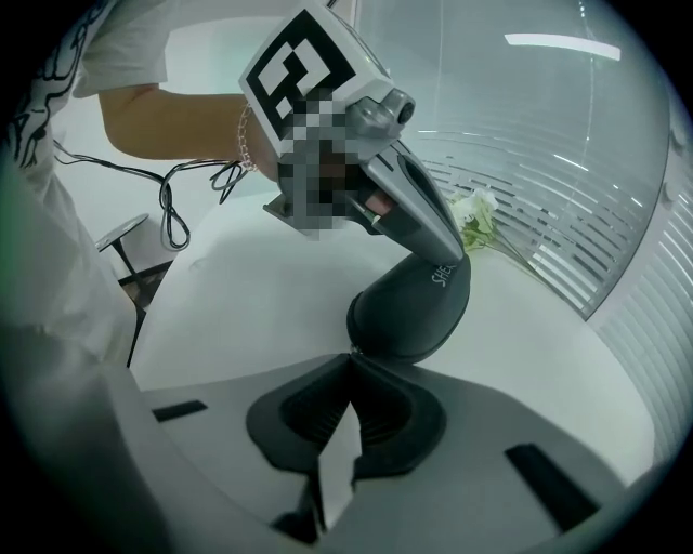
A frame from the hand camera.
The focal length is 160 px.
**I want to know how far pixel (392, 208) is from the camera.
A: 11.3 cm
B: 7.6 cm**
A

**Which one is closer up, pixel (407, 347) or the white table at (249, 293)?
A: pixel (407, 347)
B: the white table at (249, 293)**
A

**I'd like the distance from the camera to pixel (445, 238).
A: 12.0 cm
B: 24.0 cm**
A

**Report the point-to-point distance between the white table at (249, 293) and pixel (407, 347).
A: 5.0 cm
B: 9.2 cm
C: 2.8 cm
D: 16.7 cm**
D

**what depth is pixel (313, 305) at
A: 8.0 cm
B: 15.8 cm
C: 31.4 cm**
B

